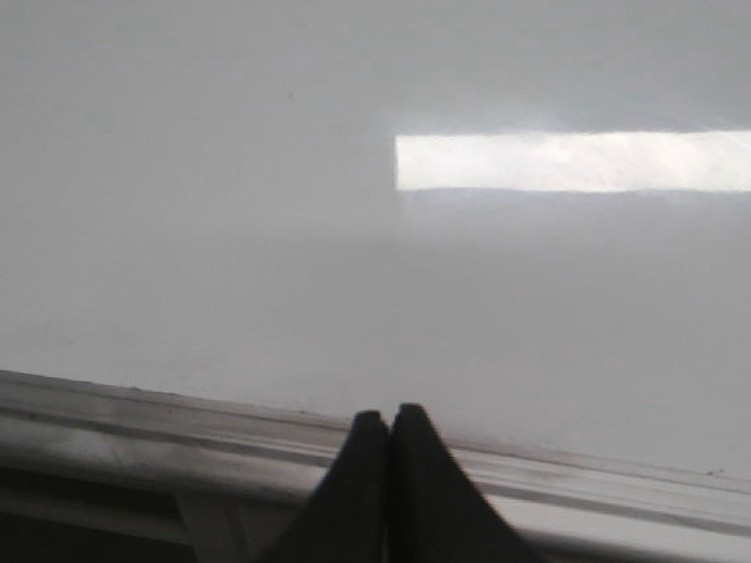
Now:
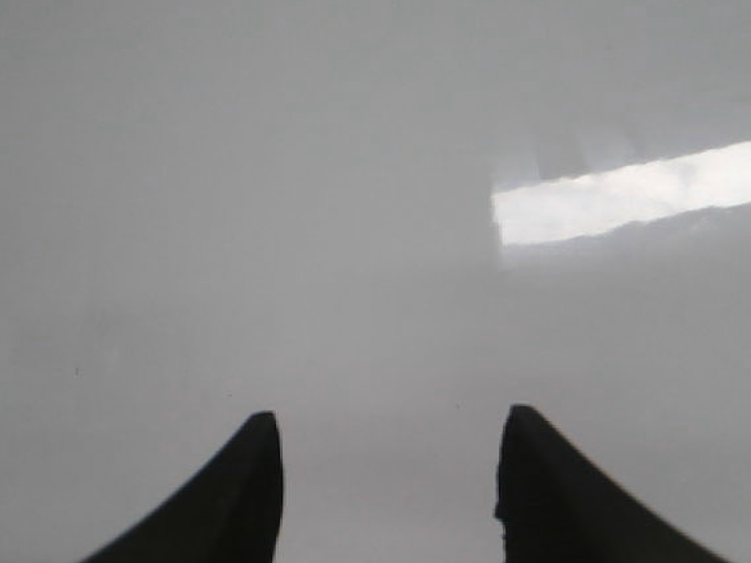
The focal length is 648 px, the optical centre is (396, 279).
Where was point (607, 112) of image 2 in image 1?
out of view
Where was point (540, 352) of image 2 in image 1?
[424, 40]
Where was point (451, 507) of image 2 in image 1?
[252, 233]
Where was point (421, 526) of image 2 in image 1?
[201, 255]
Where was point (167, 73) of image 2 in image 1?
out of view
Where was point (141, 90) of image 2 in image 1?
out of view
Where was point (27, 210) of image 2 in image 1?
out of view
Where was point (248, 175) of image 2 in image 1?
out of view
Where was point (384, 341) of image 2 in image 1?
[200, 1]
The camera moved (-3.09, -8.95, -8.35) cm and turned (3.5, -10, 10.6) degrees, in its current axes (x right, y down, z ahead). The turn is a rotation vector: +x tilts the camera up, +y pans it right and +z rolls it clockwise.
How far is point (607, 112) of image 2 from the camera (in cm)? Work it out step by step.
Same point in image 1: out of view, so can't triangulate
Estimated depth ≈ 27.9 cm
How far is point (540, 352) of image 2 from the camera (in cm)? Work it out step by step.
Same point in image 1: (424, 40)
Lens distortion: small
Without the rotation = (424, 40) rotated by (-3.5, 10, -10.6) degrees = (496, 69)
Parallax in y = 69 - 352 = -283 px
Pixels from centre = 69 - 279 = -210 px
Depth = (focal length × move down - pixels from centre × move ahead) / parallax = (648 × (-8.95) - (-210) × (-8.35)) / (-283) = (-5799.6 - 1753.5) / (-283) = -7553.1 / (-283) = 26.7 cm
